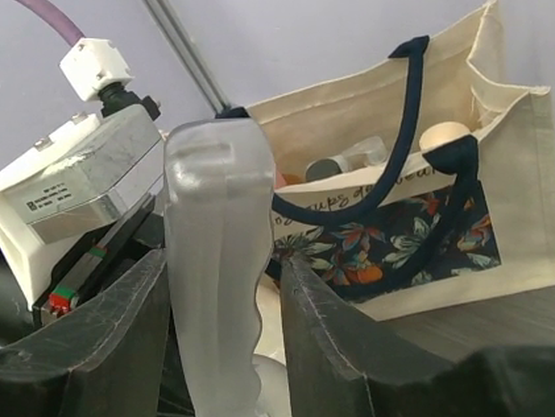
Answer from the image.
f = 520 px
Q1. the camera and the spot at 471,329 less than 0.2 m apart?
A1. No.

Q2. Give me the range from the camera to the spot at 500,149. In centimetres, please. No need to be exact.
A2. 43 cm.

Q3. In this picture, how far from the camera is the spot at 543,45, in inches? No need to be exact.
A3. 21 in.

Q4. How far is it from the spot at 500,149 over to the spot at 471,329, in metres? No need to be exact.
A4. 0.21 m.

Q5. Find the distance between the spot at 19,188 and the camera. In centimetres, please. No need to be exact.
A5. 16 cm.

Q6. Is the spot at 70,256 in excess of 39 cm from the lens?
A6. No.

